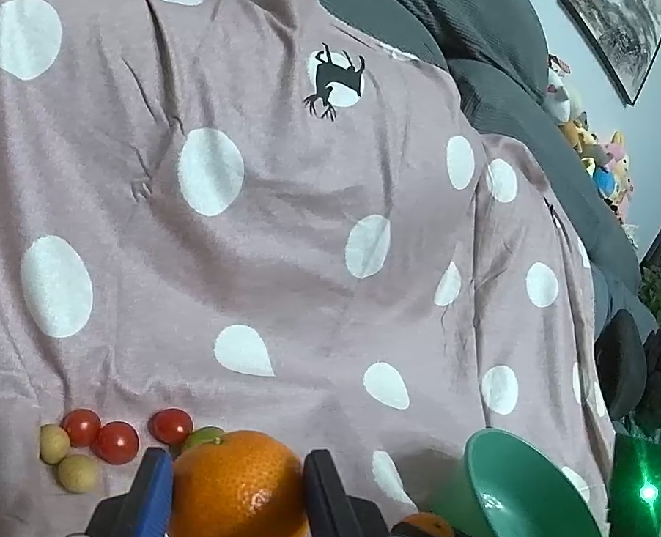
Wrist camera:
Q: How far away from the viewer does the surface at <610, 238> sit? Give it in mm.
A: 1197 millimetres
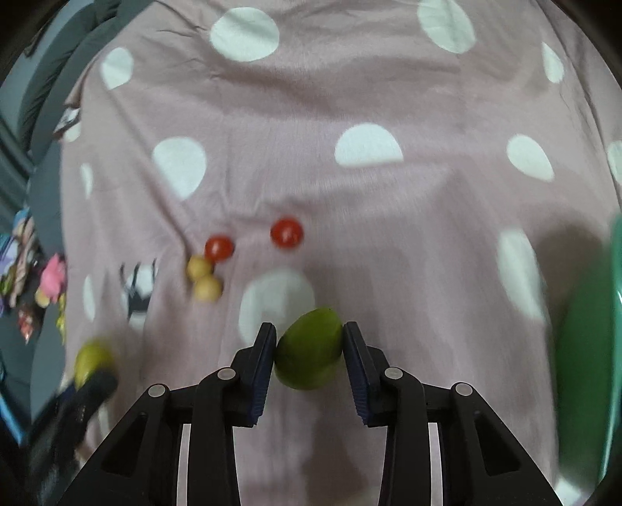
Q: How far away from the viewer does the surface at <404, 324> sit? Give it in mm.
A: 143 millimetres
